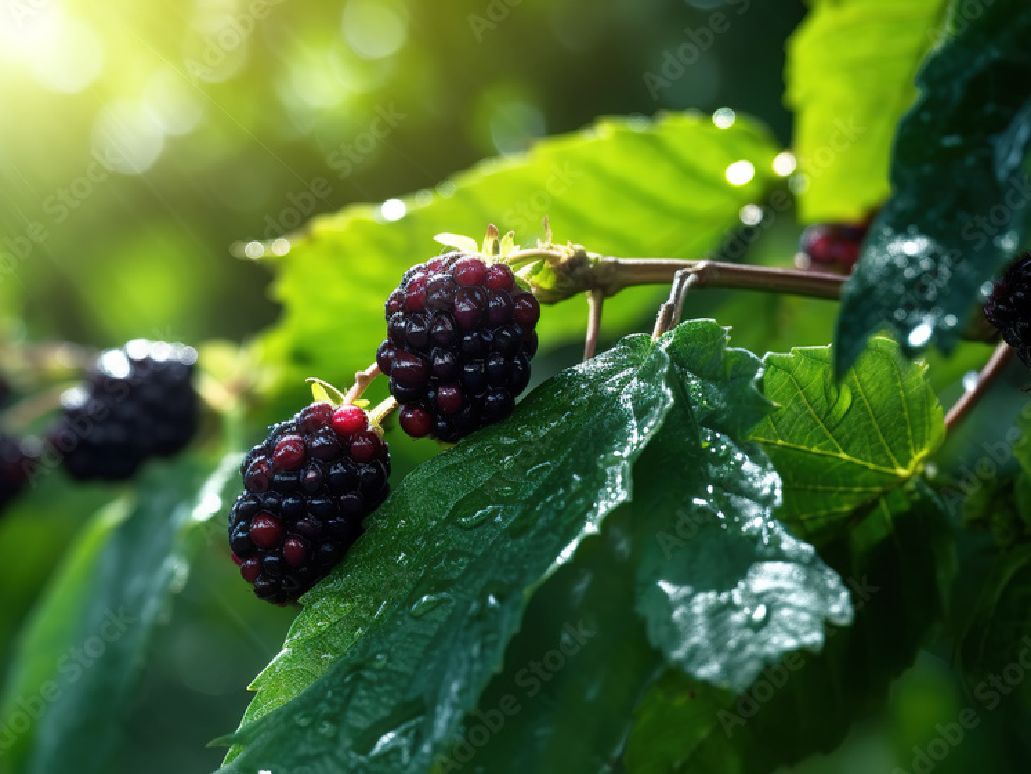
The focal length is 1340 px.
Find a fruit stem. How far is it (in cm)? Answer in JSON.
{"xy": [662, 272], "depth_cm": 16.7}
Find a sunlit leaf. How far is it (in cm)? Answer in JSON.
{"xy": [845, 431], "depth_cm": 15.6}
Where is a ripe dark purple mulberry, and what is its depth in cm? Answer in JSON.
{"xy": [307, 498], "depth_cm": 15.5}
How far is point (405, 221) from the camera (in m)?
0.224
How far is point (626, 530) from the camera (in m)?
0.139
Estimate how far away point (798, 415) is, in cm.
15.4
